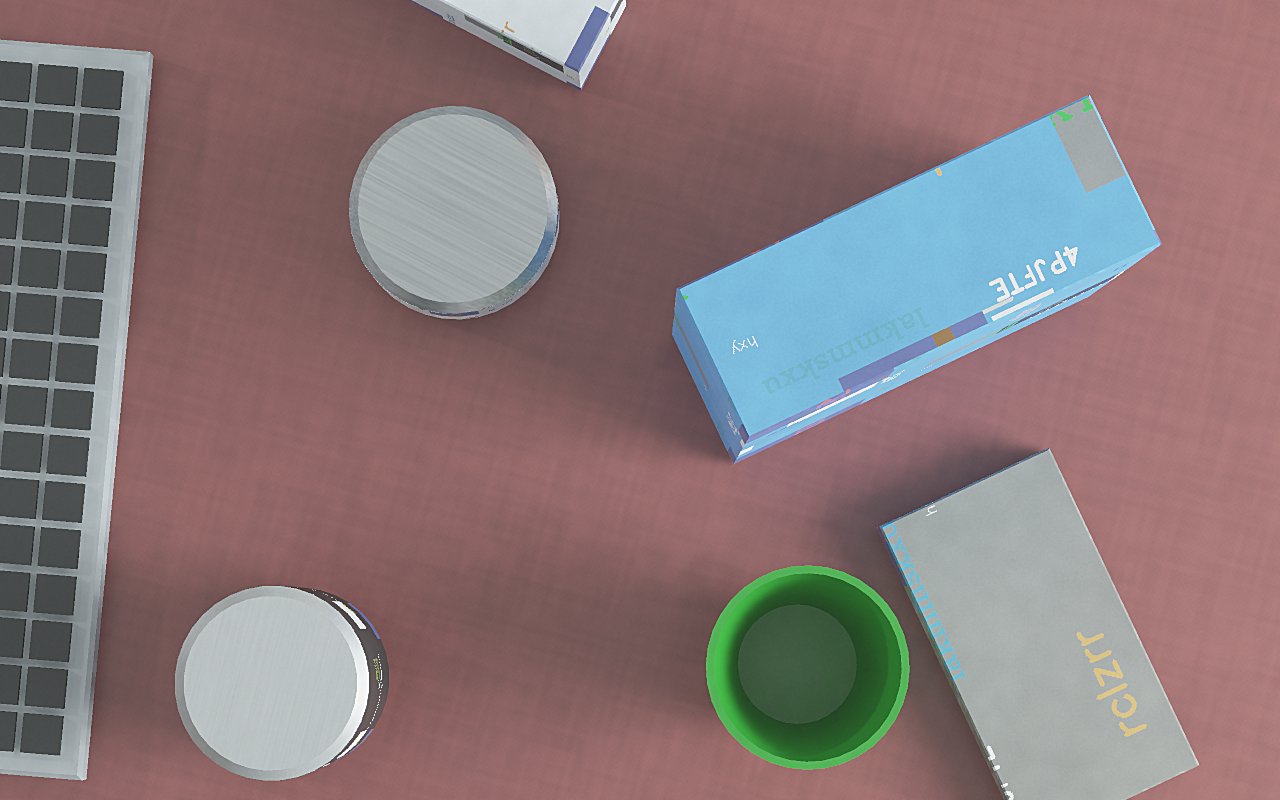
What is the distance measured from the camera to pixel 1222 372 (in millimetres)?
1378

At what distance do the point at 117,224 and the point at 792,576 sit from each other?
0.319 meters

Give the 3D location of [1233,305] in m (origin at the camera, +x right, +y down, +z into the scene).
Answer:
(0.247, -0.039, 1.379)

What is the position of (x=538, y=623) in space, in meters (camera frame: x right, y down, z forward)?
(-0.042, 0.092, 1.371)

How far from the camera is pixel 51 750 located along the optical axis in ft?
4.433

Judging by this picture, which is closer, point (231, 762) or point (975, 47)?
point (231, 762)

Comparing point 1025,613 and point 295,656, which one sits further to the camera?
point 1025,613

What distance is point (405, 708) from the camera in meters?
1.369

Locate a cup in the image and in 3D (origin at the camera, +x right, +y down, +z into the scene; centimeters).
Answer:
(807, 667), at (6.9, 11.0, 136.6)

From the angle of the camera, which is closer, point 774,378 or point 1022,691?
point 774,378

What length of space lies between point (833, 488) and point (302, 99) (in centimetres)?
27.4

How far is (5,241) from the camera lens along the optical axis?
136.8cm

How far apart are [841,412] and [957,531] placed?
0.225 feet

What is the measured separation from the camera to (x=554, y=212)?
135.0 cm

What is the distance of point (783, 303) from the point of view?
118.3 centimetres

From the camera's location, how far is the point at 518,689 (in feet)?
4.493

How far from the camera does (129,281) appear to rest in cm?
137.1

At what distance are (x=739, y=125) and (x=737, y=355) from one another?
0.225 metres
